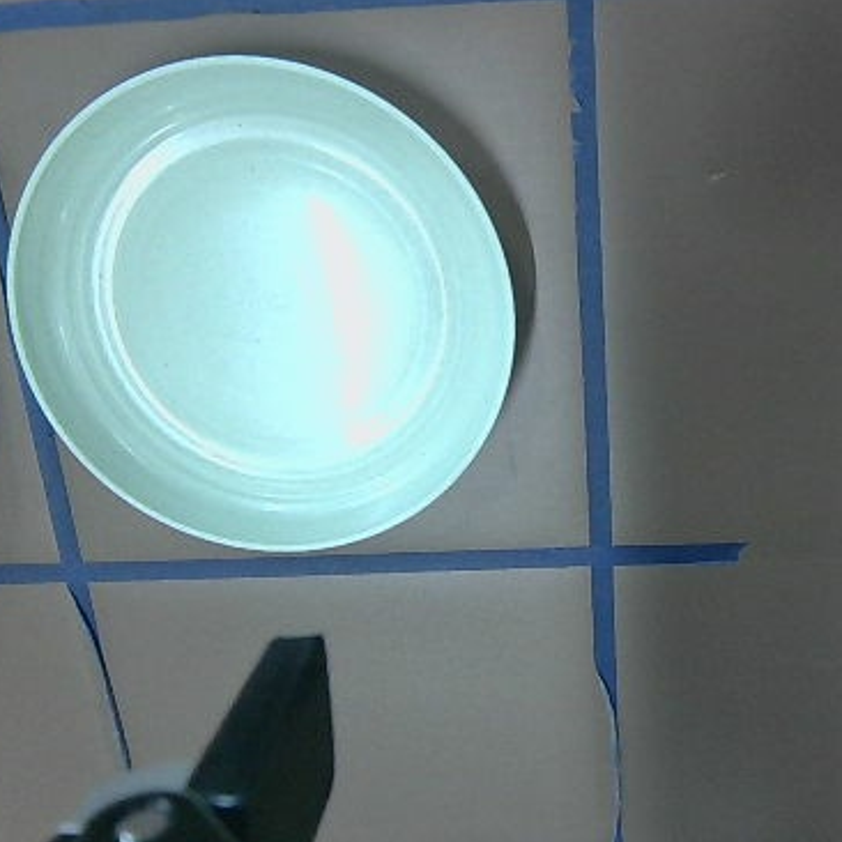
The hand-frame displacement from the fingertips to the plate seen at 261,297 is 14.4 centimeters to the left, 2.0 centimeters up and 28.3 centimeters forward.
